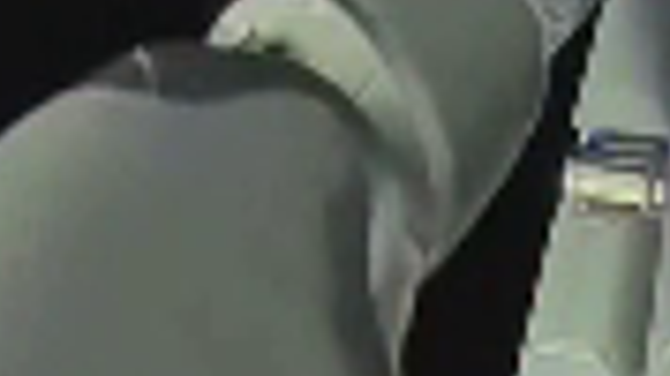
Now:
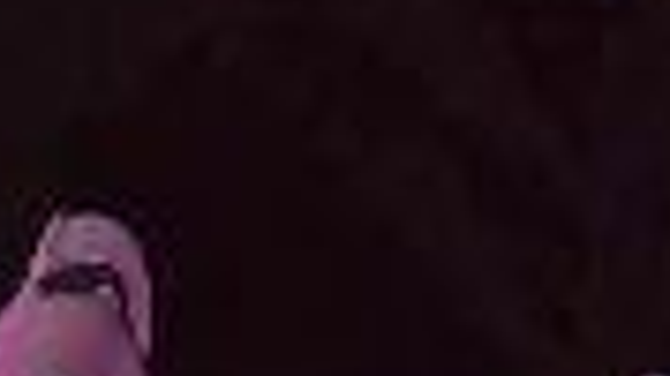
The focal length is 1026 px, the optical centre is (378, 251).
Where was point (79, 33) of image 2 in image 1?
out of view
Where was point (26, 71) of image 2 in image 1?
out of view
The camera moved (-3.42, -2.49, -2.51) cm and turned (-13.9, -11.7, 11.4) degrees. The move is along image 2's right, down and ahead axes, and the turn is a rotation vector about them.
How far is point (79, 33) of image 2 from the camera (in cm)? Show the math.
In image 1: out of view, so can't triangulate
Estimated depth: about 81.6 cm
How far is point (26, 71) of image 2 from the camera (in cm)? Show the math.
In image 1: out of view, so can't triangulate
Estimated depth: about 83.8 cm
